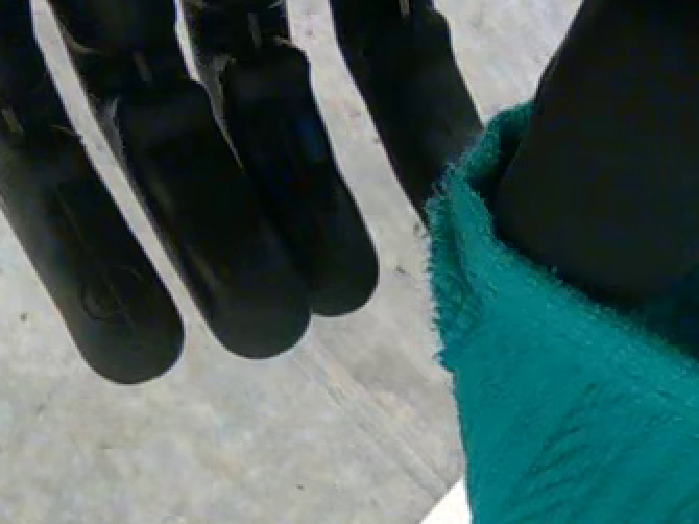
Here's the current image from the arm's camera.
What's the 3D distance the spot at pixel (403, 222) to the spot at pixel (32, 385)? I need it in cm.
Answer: About 31.2 cm.
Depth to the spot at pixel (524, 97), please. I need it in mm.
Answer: It's about 734 mm away.
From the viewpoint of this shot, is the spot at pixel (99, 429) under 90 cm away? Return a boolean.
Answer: true
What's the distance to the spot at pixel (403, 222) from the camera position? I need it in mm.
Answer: 677 mm.
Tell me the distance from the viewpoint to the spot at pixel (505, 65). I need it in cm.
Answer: Looks like 73.5 cm.
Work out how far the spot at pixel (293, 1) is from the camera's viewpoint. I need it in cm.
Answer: It's about 69.5 cm away.
